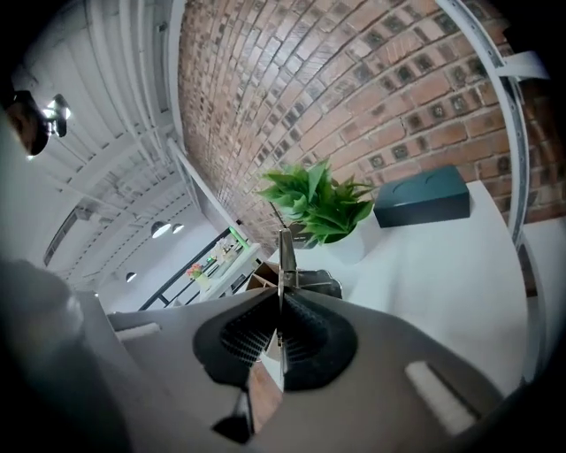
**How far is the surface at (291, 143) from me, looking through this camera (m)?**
0.527

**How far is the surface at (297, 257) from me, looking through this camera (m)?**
0.507

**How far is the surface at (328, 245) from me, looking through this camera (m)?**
0.292

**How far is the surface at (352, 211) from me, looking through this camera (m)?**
0.264

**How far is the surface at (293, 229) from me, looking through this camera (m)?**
0.662

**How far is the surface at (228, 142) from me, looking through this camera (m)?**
0.809

